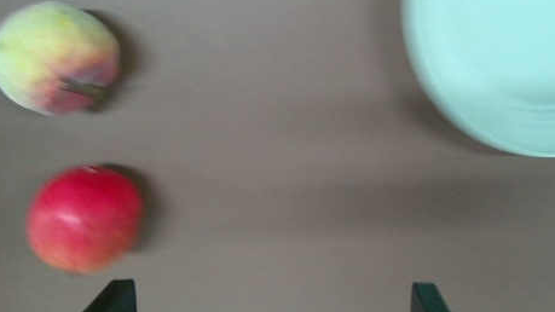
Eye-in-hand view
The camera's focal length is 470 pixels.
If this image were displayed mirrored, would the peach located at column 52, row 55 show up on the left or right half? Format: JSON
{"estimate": "right"}

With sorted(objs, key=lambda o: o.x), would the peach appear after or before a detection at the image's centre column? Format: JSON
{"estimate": "before"}

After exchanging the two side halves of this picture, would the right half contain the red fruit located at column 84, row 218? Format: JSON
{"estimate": "yes"}

